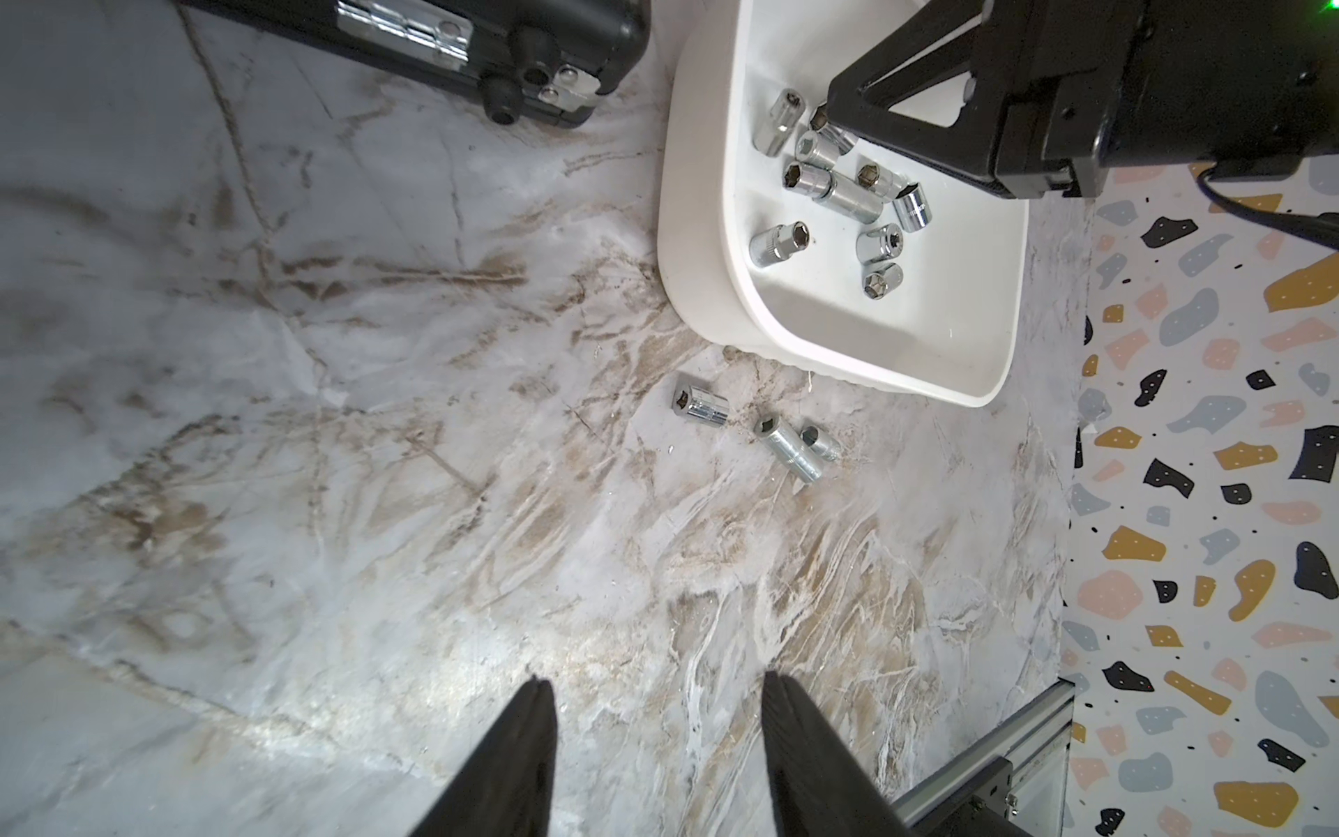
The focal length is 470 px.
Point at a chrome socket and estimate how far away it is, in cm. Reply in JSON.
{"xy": [774, 431], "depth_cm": 25.3}
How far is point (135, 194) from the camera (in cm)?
12.9
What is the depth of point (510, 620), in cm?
19.3
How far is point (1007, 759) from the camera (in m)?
0.478
